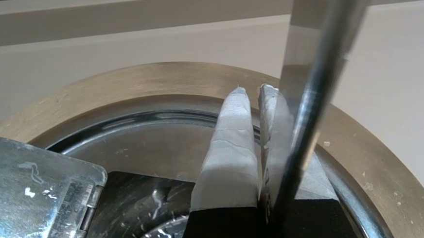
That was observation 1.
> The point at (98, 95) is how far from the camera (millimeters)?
Roughly 206 mm from the viewpoint.
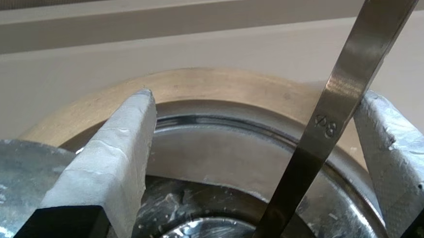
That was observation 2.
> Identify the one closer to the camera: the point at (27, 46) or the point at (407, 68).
The point at (407, 68) is in front.
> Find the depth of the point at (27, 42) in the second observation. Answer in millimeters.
The camera is 291 mm from the point at (27, 42) in the second observation.
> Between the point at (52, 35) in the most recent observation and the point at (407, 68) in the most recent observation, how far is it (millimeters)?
Close to 312 mm.
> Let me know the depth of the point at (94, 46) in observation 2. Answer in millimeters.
Estimated at 295 mm.
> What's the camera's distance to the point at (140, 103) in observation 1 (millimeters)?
203 mm, roughly.
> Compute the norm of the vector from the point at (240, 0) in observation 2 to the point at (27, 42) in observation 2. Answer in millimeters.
Around 197 mm, point to point.
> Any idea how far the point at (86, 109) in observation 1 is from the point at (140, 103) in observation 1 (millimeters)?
Somewhere around 34 mm.
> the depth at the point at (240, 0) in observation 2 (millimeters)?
Its depth is about 281 mm.
